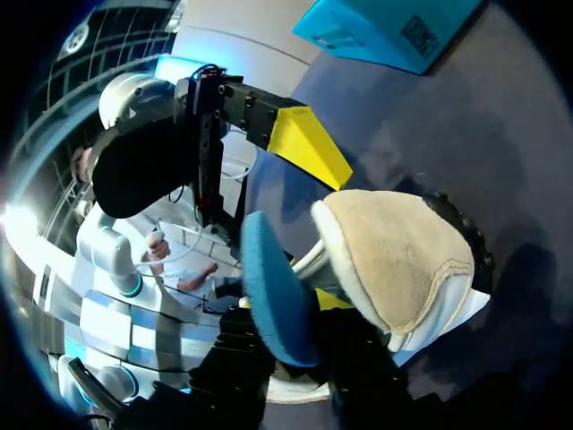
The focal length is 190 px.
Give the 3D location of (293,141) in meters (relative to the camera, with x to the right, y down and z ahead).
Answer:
(-0.002, -0.031, 0.069)

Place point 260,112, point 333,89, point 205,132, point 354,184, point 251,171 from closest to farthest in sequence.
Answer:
1. point 260,112
2. point 205,132
3. point 354,184
4. point 333,89
5. point 251,171

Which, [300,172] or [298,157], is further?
[300,172]

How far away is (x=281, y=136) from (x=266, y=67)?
1.801 m

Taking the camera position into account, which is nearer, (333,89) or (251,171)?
(333,89)

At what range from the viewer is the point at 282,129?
0.222 ft

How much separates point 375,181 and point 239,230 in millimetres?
149

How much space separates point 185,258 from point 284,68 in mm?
2291

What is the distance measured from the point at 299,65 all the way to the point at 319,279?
1836 millimetres

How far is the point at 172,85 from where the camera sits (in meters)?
0.125

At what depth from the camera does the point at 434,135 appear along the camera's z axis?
0.130 m

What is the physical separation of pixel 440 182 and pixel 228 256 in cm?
227.0

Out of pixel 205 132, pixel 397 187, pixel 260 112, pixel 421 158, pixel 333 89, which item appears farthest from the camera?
pixel 333 89

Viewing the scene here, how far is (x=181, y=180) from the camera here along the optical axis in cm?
12.8

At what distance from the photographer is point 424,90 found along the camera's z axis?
138 millimetres

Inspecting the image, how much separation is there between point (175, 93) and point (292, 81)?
1.798 metres

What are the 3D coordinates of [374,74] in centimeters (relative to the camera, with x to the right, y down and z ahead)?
(12.1, -23.4, 21.8)

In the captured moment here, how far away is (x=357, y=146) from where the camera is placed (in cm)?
23.1

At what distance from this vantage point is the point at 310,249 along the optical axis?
276 mm

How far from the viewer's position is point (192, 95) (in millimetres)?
74

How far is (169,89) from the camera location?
122 millimetres

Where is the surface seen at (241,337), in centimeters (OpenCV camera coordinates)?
(-2.5, 5.1, 6.9)

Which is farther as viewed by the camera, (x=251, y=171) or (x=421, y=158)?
(x=251, y=171)
